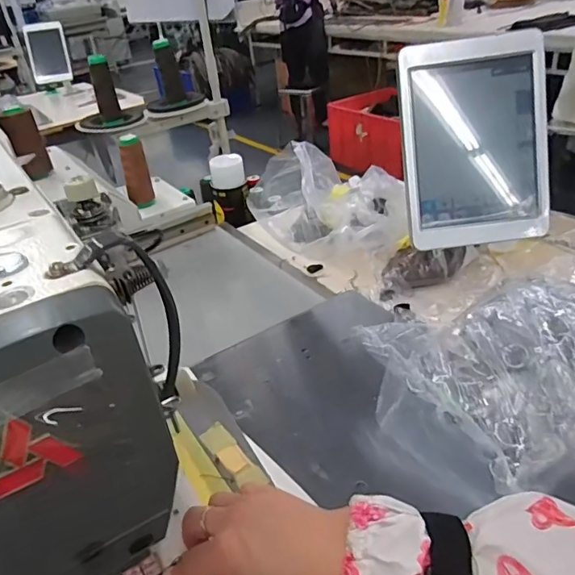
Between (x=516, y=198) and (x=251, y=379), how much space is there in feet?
1.083

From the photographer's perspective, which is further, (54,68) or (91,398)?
(54,68)

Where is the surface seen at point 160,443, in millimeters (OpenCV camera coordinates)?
(-59, 72, 227)

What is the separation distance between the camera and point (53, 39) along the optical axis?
74.91 inches

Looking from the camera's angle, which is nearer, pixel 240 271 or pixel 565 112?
pixel 240 271

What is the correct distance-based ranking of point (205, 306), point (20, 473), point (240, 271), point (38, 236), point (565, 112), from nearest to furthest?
point (20, 473), point (38, 236), point (205, 306), point (240, 271), point (565, 112)

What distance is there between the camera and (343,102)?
253.9 cm

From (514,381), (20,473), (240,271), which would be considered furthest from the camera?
(240,271)

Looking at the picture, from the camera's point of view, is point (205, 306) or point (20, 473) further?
point (205, 306)

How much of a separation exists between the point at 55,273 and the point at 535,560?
27.9 centimetres

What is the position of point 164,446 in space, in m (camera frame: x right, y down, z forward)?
(-0.057, 0.074, 0.229)

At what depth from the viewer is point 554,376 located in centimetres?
41.9

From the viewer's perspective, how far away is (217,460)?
1.414 feet

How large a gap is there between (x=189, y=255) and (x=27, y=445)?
0.578m

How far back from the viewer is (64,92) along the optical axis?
2036 mm

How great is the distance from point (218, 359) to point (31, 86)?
209.1 centimetres

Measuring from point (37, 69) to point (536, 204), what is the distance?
6.696 feet

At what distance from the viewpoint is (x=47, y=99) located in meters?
2.052

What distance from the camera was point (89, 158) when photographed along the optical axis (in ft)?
7.159

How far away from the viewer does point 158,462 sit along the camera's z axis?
0.230 metres

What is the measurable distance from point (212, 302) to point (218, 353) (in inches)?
4.09

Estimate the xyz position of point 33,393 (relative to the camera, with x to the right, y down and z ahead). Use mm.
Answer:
(-98, 41, 188)

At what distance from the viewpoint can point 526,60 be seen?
0.515 m
